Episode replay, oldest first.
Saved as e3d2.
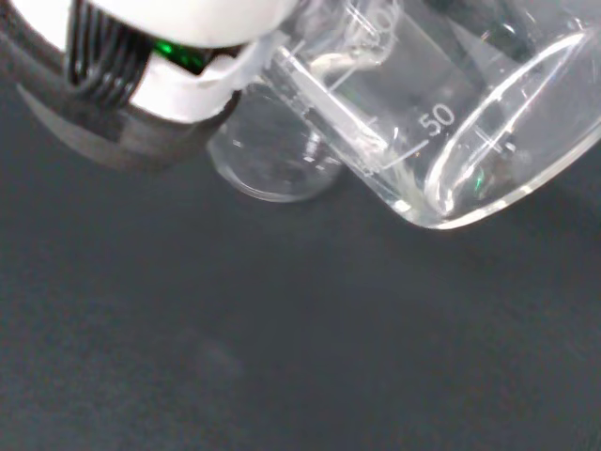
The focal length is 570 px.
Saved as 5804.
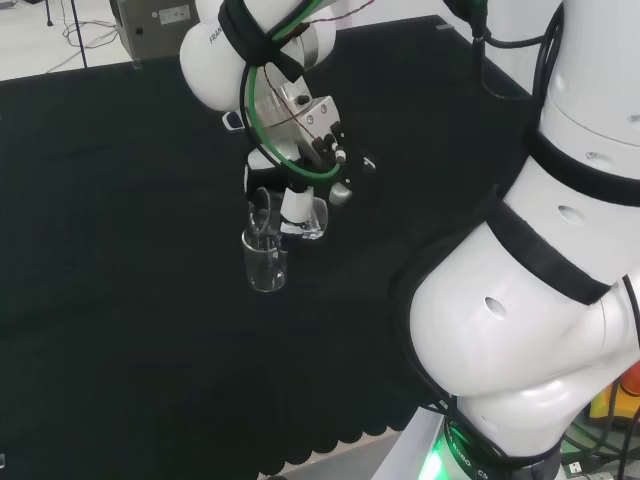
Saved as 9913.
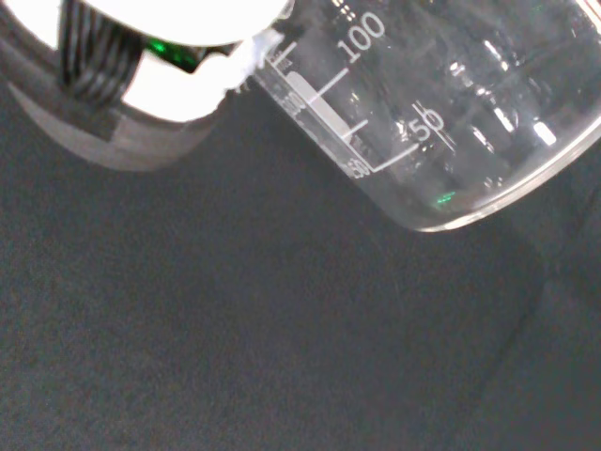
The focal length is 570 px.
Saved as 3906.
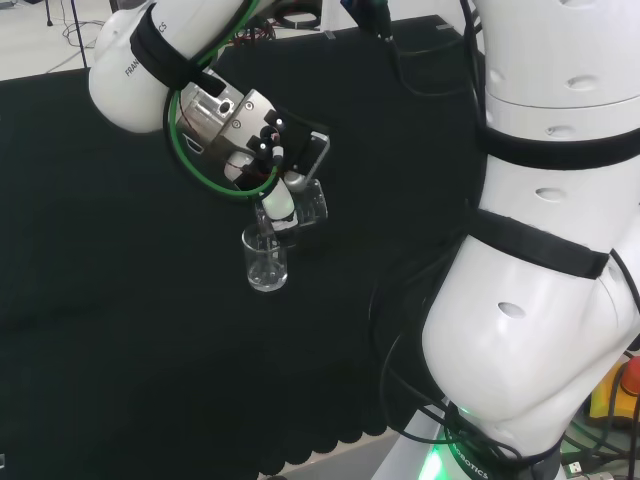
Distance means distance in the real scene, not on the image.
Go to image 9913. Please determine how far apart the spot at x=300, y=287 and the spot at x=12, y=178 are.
approximately 13.0 cm
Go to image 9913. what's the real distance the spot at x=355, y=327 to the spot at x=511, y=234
approximately 10.5 cm
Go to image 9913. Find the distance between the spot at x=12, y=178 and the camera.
approximately 22.3 cm
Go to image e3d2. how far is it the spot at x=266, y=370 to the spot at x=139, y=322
approximately 5.5 cm
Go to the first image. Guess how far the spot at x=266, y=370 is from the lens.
approximately 22.9 cm
